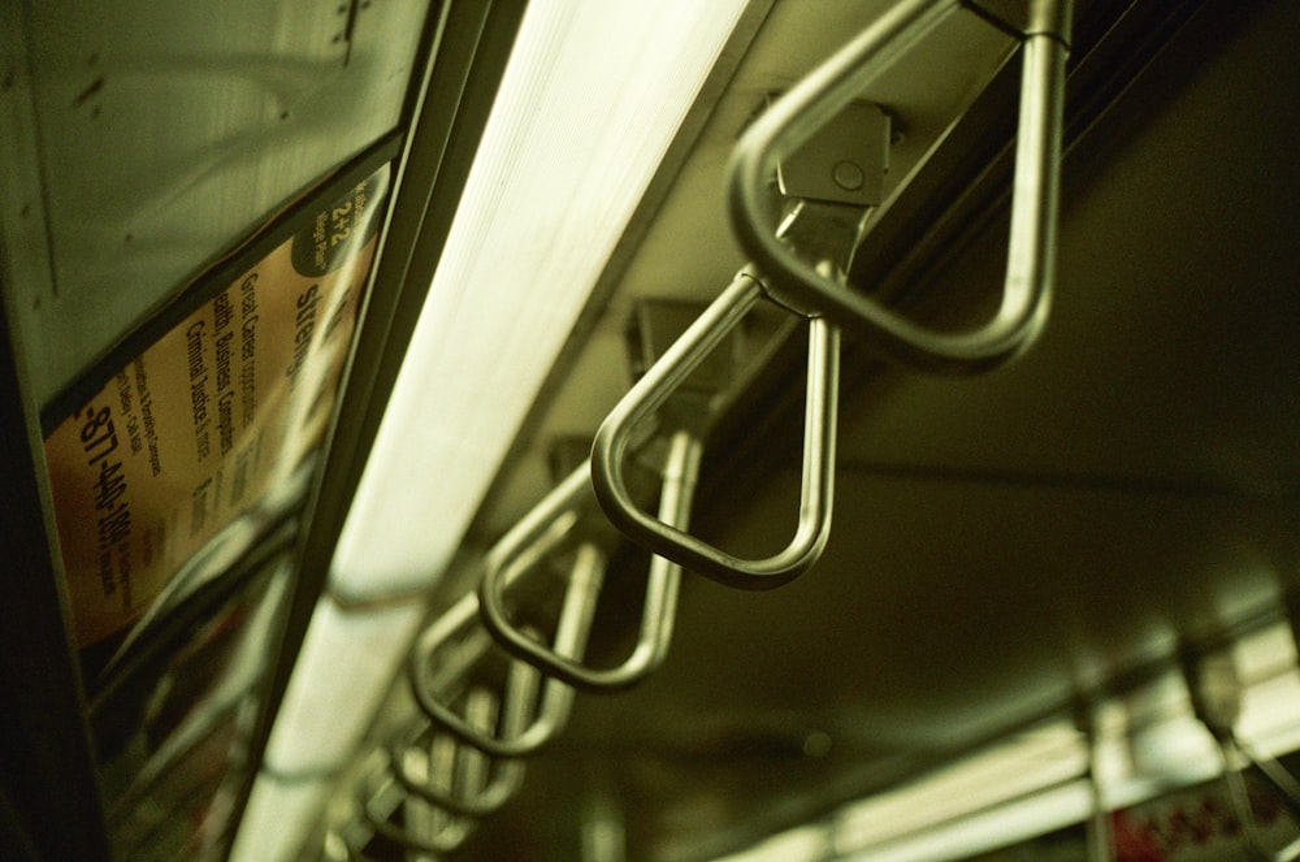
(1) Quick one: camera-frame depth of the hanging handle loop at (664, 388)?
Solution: ~87.1 cm
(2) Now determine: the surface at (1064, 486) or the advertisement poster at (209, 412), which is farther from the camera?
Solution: the surface at (1064, 486)
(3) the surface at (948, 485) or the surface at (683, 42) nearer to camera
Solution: the surface at (683, 42)
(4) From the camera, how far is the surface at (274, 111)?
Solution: ~88.4 cm
